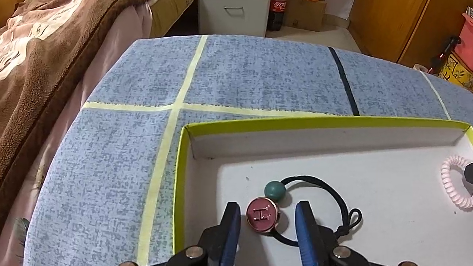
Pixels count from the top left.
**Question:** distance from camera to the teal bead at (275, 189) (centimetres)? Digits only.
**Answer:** 13.2

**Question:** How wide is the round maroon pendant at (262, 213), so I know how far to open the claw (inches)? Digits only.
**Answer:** 0.8

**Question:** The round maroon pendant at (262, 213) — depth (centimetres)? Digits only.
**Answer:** 12.6

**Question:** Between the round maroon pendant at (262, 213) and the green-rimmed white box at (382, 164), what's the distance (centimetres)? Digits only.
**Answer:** 10.6

